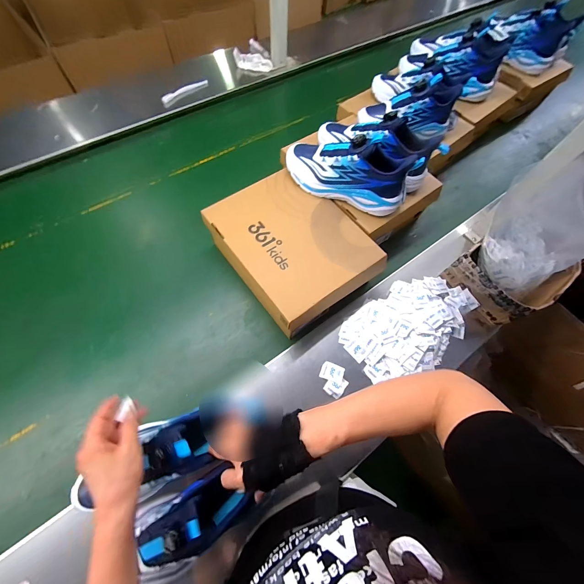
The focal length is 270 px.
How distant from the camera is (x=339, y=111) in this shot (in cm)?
76.7

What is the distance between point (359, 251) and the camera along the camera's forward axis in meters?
0.55

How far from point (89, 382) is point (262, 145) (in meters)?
0.80

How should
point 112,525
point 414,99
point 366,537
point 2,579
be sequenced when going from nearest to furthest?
point 366,537 < point 112,525 < point 2,579 < point 414,99

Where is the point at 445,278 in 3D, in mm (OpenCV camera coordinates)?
(358, -33, 635)

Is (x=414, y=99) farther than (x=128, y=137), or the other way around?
(x=128, y=137)

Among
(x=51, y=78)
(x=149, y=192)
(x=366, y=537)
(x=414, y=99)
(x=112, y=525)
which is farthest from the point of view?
(x=51, y=78)

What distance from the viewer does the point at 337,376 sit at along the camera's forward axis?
0.52 meters

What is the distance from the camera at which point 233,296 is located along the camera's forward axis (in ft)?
2.11

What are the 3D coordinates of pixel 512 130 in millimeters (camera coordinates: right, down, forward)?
(767, -563, 945)

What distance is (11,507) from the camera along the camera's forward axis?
45.4 cm

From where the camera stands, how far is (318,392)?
1.696ft

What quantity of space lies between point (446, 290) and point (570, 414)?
76.3cm

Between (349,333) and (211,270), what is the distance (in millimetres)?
386

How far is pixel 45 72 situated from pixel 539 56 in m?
2.48

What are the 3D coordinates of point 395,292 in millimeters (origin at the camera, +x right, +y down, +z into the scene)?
(231, 2, 604)

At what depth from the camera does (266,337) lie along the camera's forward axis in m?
0.58

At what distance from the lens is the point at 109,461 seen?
30.0 cm

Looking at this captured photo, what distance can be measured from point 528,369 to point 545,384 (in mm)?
63

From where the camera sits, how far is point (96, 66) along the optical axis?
4.398 ft

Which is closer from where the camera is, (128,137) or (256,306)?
(256,306)

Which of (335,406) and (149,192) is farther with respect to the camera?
(149,192)

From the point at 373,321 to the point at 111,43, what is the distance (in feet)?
5.96
